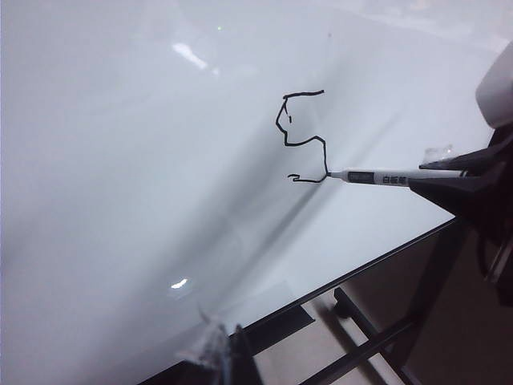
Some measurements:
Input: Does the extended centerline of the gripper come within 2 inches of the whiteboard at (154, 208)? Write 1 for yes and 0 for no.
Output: 0
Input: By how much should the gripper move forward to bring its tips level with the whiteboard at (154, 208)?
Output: 7.2 inches
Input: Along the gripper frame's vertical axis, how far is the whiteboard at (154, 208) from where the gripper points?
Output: 2.8 inches down
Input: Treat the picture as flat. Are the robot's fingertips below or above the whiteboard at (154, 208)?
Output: below
